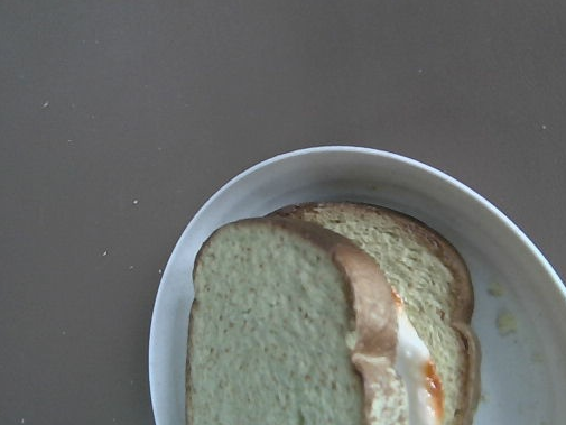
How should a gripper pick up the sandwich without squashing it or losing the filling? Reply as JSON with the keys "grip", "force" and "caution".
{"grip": "hold both slices together across the top and bottom faces", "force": "gentle", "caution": "keep it level so the slices don't slide apart and the filling doesn't spill"}

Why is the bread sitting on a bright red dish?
The dish isn't red; it's a pale whitish one with a raised rim.

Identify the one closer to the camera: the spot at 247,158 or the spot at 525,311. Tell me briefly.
The spot at 525,311 is in front.

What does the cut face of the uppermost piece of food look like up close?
It has a soft, porous crumb dotted with small brownish flecks.

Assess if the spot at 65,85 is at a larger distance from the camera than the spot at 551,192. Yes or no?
yes

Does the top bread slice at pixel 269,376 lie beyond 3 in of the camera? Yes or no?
yes

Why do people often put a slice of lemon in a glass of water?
To add a fresh, tangy flavour

